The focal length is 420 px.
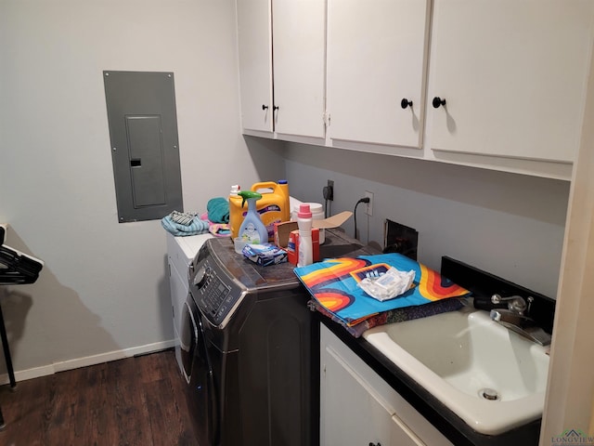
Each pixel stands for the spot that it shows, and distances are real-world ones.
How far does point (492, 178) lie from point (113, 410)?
218cm

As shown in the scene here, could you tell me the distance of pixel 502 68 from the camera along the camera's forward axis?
2.91 ft

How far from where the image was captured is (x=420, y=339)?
48.6 inches

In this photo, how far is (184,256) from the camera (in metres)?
2.00

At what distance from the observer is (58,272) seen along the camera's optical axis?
2510 mm

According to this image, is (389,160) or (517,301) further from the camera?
(389,160)

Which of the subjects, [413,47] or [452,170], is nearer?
[413,47]

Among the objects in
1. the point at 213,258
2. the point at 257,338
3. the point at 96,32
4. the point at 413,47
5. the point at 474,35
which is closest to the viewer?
the point at 474,35

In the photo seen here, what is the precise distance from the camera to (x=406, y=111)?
1178 mm

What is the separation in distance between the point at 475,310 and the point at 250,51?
6.00 ft

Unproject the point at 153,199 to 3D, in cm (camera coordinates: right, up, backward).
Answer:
(-89, 15, -263)

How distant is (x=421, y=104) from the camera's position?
1122 millimetres

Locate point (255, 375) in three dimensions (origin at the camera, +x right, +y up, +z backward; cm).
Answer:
(-14, -52, -144)

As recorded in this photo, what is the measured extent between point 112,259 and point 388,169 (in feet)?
5.92

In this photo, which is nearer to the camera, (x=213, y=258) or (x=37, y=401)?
(x=213, y=258)

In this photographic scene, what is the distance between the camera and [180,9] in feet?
8.05

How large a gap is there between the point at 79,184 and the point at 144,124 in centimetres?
51

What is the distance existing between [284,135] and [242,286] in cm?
92

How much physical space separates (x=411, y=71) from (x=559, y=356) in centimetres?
82

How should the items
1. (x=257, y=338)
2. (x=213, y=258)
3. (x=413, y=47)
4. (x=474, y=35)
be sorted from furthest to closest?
1. (x=213, y=258)
2. (x=257, y=338)
3. (x=413, y=47)
4. (x=474, y=35)

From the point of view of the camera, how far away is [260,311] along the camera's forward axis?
4.62 feet

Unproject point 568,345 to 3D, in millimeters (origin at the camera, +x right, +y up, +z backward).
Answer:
(353, -159, -549)

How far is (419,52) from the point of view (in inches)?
43.4
